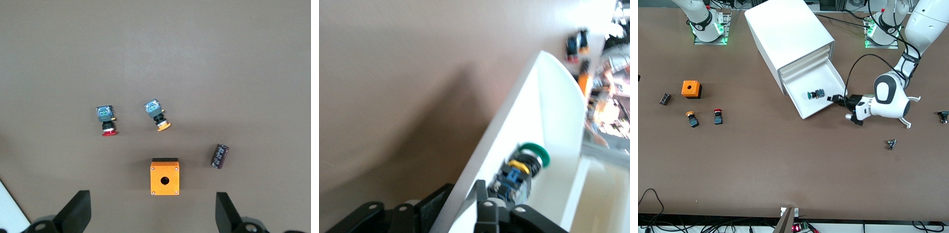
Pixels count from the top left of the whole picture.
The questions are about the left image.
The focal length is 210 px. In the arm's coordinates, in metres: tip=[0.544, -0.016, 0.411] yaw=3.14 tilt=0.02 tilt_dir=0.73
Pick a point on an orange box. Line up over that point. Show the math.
Orange box: pixel (165, 178)
Where the gripper would land: (165, 123)
Gap right in the image ≈ -0.002 m
Gap up in the image ≈ -0.147 m
Image right, in the arm's axes = (cos(yaw), sin(yaw)) = (cos(3.14), sin(3.14)) = (-1.000, 0.002)
Image up, in the arm's axes = (-sin(yaw), cos(yaw)) = (-0.002, -1.000)
Move = gap right · image right + gap up · image up = -0.002 · (-1.000, 0.002) + (-0.147) · (-0.002, -1.000) = (0.002, 0.147) m
New position = tip + move = (0.544, -0.016) + (0.002, 0.147) = (0.546, 0.131) m
Length of the move = √(0.002² + 0.147²) = 0.147 m
Already lined up (within 0.02 m)? 0.147 ≥ 0.02, so no
